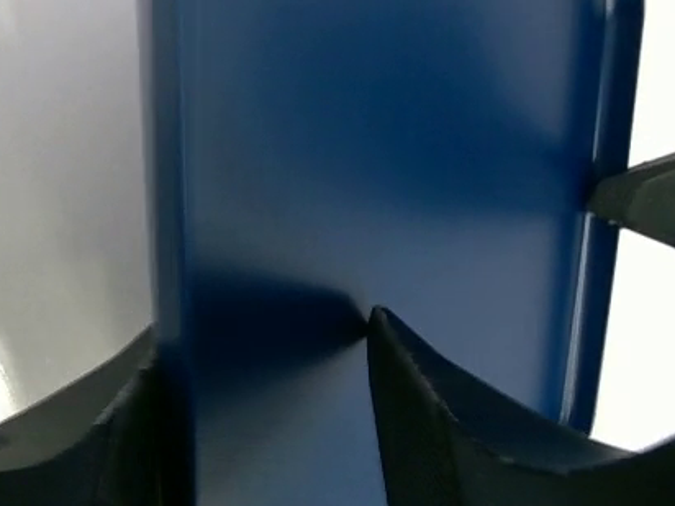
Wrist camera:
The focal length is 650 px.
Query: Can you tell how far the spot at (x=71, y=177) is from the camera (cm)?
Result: 14.8
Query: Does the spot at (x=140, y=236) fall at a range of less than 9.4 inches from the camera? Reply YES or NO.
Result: YES
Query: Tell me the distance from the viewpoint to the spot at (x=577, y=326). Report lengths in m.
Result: 0.241
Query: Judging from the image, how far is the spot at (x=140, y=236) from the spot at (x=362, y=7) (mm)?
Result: 80
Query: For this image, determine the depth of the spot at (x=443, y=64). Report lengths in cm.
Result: 15.4
